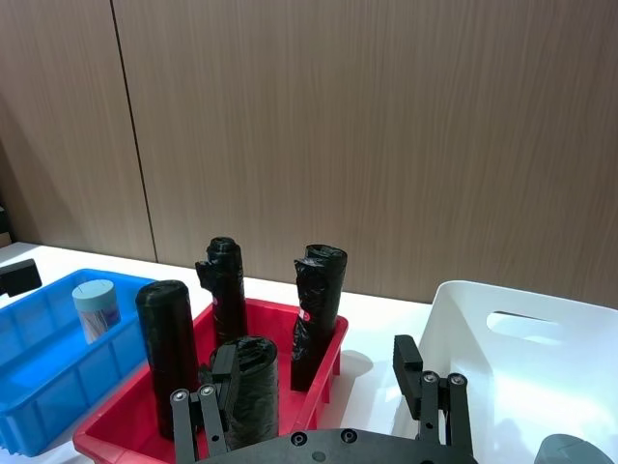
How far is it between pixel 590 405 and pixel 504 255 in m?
0.212

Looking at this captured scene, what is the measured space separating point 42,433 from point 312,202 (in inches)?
17.19

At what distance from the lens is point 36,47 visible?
2.142ft

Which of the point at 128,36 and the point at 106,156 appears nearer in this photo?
the point at 128,36

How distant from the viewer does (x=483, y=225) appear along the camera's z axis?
54.3cm

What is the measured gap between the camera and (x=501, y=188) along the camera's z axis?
51.8cm

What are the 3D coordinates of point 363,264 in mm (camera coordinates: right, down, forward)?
(93, 52, 626)

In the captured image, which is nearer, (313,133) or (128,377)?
(128,377)

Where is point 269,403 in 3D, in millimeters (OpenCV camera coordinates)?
(-25, 116, 256)

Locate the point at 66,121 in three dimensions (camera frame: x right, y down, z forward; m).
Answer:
(-0.444, -0.205, 0.694)

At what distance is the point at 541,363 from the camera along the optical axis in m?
0.426

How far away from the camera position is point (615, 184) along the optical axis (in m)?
0.473

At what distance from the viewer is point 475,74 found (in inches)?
18.81

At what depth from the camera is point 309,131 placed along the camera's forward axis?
22.55 inches

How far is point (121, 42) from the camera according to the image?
607mm

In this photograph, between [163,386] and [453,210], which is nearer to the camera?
[163,386]

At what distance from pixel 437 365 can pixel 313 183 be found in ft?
1.037

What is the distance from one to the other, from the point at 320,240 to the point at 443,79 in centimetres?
29.9

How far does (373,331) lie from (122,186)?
52.7 centimetres

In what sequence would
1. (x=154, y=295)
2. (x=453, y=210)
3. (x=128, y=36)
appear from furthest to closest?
(x=128, y=36)
(x=453, y=210)
(x=154, y=295)

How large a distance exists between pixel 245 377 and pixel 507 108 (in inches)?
17.87

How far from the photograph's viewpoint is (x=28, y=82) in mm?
684

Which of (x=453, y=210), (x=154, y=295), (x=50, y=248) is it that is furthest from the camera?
(x=50, y=248)
